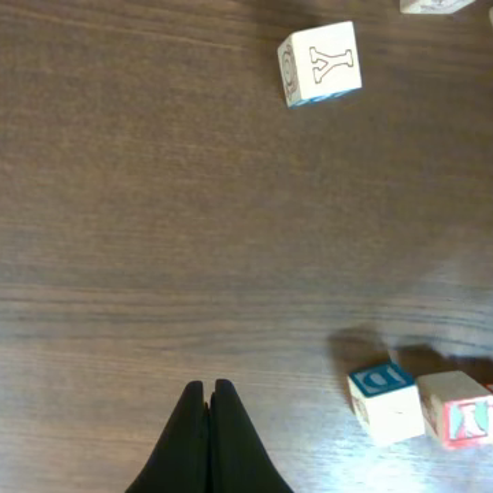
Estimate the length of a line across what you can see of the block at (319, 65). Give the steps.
True span ≈ 3.2 cm
Edges: (313, 29), (326, 98)
Span in pixels = √((326 − 313)² + (98 − 29)²) = 70 px
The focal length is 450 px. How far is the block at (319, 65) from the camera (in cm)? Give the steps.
Depth = focal length × true span / span in pixels = 450 × 3.2 / 70 = 20.6 cm
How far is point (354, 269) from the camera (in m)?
0.258
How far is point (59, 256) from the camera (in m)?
0.246
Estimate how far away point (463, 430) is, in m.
0.247
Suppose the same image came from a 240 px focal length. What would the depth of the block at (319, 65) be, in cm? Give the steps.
Depth = focal length × true span / span in pixels = 240 × 3.2 / 70 = 11.0 cm
